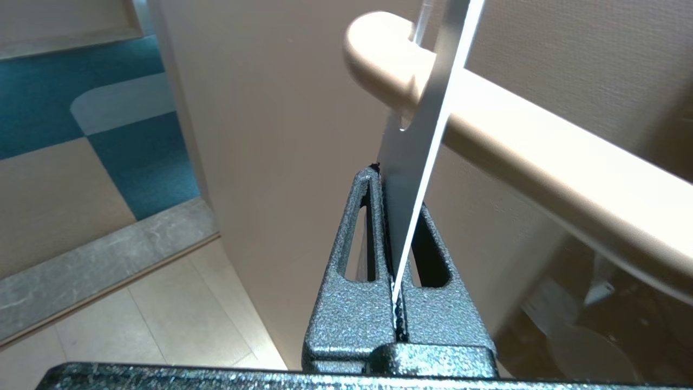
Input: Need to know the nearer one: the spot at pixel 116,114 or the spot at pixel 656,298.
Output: The spot at pixel 656,298
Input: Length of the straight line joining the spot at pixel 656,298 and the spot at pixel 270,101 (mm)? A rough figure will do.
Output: 365 mm
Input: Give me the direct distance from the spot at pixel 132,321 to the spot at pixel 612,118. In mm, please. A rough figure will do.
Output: 1257 mm
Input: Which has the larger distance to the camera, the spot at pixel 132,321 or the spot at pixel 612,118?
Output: The spot at pixel 132,321
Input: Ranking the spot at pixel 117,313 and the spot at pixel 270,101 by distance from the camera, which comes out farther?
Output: The spot at pixel 117,313
